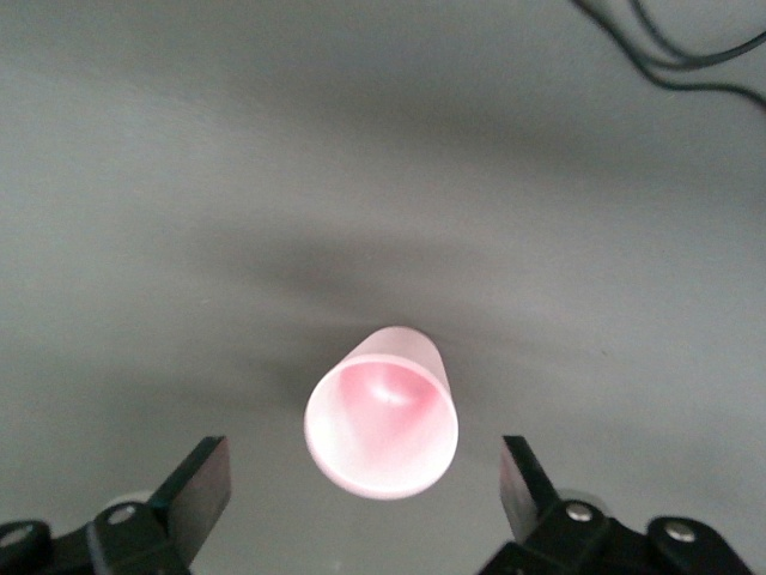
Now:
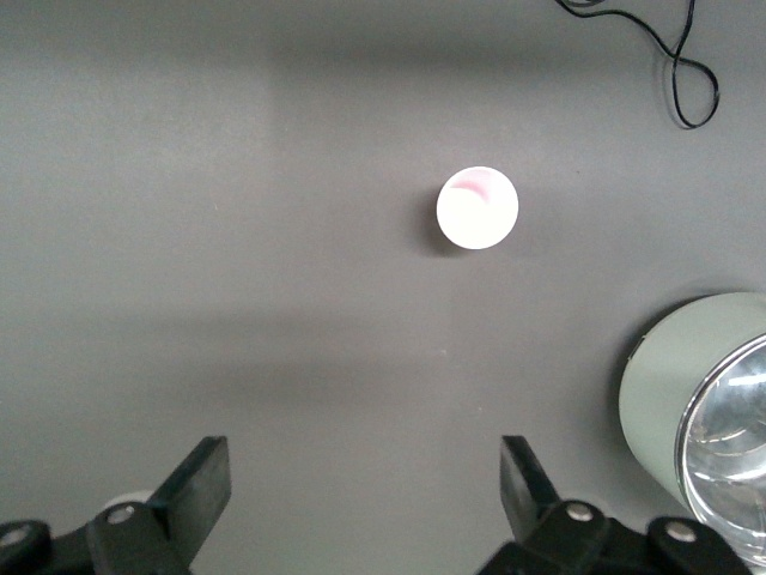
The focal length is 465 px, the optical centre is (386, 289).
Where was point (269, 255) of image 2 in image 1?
[85, 378]
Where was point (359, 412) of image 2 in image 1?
out of view
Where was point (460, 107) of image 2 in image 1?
[420, 204]
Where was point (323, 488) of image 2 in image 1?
out of view
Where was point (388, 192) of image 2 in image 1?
[277, 322]
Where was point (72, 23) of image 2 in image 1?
out of view
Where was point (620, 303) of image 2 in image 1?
out of view
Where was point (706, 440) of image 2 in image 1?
out of view
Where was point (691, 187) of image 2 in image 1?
out of view
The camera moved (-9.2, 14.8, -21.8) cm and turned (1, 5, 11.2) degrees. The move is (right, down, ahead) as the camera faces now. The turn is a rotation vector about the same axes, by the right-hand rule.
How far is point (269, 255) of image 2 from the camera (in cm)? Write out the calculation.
Same point in image 1: (85, 378)
Lens distortion: small
Without the rotation = (85, 378) rotated by (-1, -5, -11.2) degrees = (49, 457)
Disparity in x = 49 - 269 = -220 px
Pixels from centre = 49 - 386 = -337 px
Depth = (focal length * move right - pixels from centre * move ahead) / disparity = (465 * (-9.2) - (-337) * (-21.8)) / (-220) = (-4278 - 7346.6) / (-220) = -11624.6 / (-220) = 52.8 cm
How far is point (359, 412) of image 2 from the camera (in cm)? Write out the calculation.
Same point in image 1: out of view, so can't triangulate
Depth: about 55.6 cm
